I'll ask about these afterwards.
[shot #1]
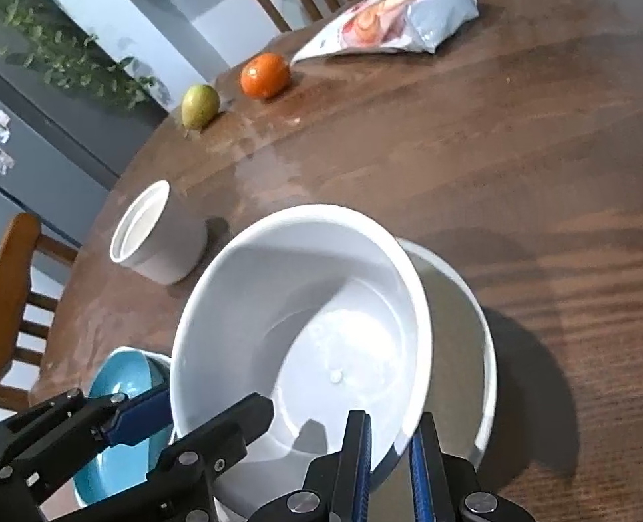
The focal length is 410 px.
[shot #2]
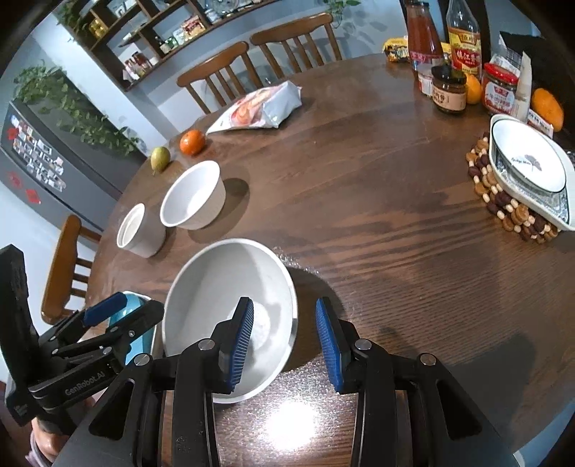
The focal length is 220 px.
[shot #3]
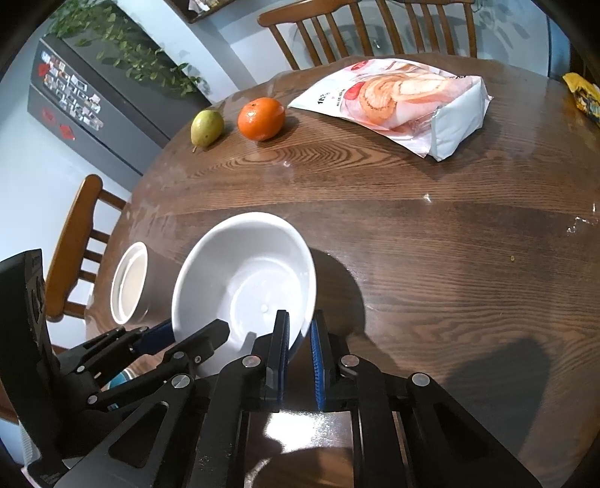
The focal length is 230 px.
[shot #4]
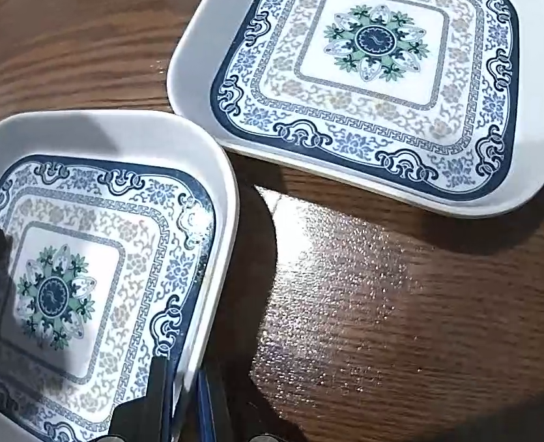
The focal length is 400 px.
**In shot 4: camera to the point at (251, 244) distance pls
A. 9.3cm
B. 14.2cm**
B. 14.2cm

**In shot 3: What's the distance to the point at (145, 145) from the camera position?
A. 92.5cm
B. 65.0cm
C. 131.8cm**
A. 92.5cm

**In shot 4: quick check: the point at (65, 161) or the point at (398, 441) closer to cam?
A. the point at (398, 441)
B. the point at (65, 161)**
A. the point at (398, 441)

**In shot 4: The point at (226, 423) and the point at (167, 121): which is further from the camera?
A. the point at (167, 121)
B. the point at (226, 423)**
A. the point at (167, 121)

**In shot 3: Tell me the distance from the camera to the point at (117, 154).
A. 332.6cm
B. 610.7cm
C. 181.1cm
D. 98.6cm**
D. 98.6cm

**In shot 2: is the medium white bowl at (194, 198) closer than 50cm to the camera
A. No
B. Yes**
B. Yes

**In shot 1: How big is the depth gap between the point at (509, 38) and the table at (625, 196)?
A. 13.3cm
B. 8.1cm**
A. 13.3cm

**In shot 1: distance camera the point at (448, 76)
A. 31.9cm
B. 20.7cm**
A. 31.9cm

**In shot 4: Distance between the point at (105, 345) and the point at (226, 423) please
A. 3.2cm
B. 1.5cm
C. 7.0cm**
C. 7.0cm

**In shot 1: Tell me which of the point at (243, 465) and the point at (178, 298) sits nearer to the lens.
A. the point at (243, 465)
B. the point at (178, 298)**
A. the point at (243, 465)

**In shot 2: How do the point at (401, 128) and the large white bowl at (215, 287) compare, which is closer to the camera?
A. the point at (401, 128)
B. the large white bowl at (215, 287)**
B. the large white bowl at (215, 287)

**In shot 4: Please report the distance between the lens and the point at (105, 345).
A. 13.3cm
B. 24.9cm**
A. 13.3cm

